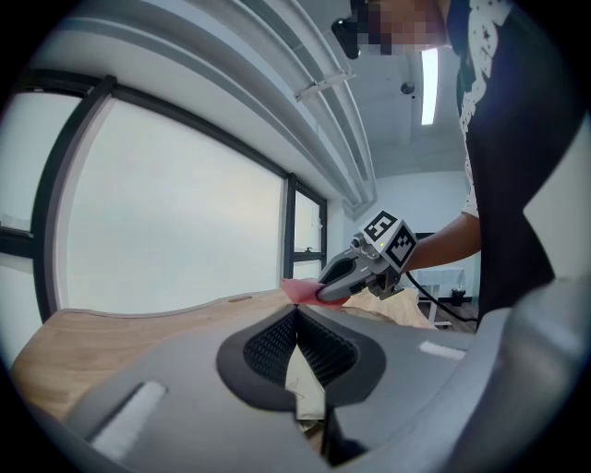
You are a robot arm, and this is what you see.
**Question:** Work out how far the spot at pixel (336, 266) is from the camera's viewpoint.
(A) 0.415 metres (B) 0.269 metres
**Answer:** B

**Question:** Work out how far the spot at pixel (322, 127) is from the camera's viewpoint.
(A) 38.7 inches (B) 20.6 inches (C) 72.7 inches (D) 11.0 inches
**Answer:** A

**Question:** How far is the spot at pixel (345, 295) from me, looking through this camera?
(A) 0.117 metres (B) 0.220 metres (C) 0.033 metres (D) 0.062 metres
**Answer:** B

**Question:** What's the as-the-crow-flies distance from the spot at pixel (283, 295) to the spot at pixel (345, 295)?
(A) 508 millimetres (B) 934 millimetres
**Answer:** A

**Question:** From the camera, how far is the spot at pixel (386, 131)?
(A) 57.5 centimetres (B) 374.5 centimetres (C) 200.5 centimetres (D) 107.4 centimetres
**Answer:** C

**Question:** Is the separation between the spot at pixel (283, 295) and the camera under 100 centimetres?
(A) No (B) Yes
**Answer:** B

